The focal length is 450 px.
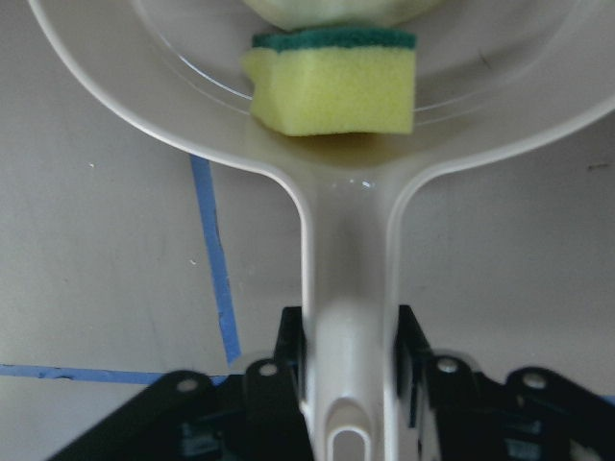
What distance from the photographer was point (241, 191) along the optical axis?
24.1 cm

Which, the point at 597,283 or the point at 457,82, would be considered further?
the point at 597,283

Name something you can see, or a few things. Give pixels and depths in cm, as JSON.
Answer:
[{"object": "sponge", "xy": [332, 91], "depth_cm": 15.4}, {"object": "dustpan handle", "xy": [346, 326], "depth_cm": 15.1}]

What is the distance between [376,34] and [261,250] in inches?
5.39

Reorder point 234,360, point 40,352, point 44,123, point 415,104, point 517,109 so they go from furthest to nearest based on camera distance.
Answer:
point 40,352
point 234,360
point 44,123
point 415,104
point 517,109

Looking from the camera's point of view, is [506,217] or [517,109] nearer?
[517,109]

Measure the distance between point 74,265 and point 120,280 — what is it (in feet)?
0.098

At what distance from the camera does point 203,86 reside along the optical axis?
0.185 metres

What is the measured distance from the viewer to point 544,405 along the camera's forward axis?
0.318ft

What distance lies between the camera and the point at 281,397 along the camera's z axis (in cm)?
9.4

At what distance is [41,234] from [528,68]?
273 mm

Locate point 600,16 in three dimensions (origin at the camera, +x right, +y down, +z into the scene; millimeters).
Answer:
(101, -76, 159)

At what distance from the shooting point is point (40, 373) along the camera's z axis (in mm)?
312

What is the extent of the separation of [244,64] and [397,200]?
0.289ft

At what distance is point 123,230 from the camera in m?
0.260

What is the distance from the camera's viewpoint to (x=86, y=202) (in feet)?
0.843

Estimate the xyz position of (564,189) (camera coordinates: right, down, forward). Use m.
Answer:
(0.121, -0.019, 0.218)

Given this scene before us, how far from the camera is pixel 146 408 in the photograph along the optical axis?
0.309 ft
